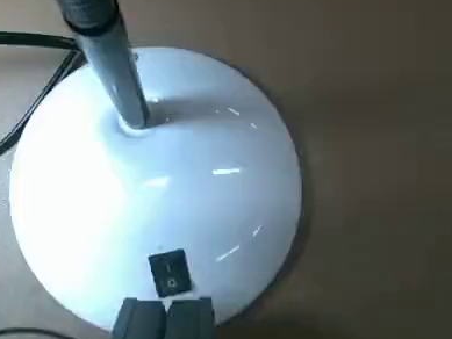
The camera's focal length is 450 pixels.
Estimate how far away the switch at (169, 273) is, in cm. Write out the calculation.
Real size ≈ 1.6 cm
Opposite edges: (152, 277), (188, 269)
Apparent size = √((188 - 152)² + (277 - 269)²) = 37 px
Depth = focal length · real size / apparent size = 450 · 1.6 / 37 = 19.5 cm
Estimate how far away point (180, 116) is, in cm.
20.9
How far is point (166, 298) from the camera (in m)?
0.20
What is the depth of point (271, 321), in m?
0.22
